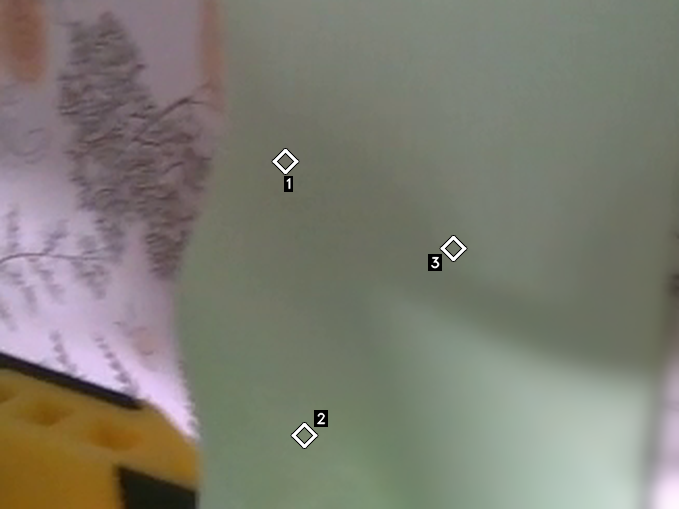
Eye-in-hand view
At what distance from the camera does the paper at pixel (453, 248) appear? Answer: Around 0.129 m.
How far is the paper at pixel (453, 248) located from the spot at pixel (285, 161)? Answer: Approximately 0.043 m.
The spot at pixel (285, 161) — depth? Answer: Roughly 0.157 m.
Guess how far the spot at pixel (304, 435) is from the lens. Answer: Estimated at 0.165 m.
